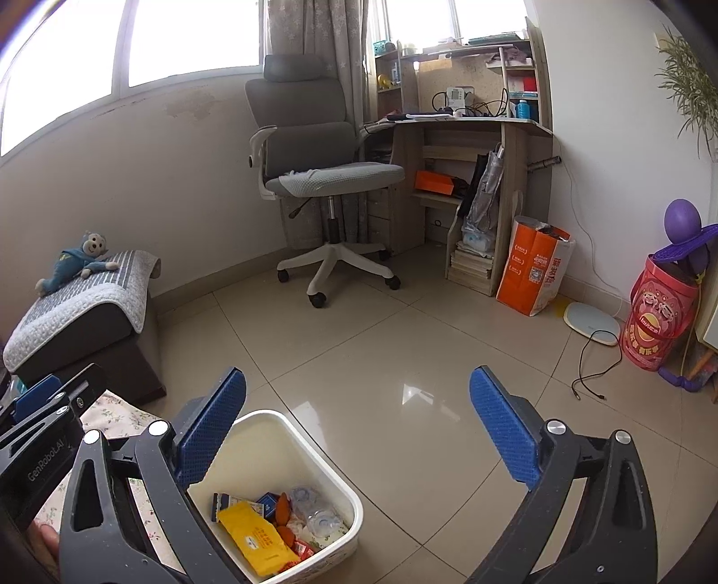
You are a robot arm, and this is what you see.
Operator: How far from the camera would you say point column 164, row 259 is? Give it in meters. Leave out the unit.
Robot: 1.048
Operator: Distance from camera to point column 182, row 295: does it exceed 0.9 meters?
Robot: yes
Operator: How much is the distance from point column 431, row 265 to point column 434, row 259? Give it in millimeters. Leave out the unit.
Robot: 76
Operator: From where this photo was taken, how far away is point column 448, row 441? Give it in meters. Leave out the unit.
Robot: 0.545
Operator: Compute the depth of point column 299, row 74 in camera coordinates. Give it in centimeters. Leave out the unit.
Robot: 99.9
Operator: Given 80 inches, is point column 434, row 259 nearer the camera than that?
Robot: yes
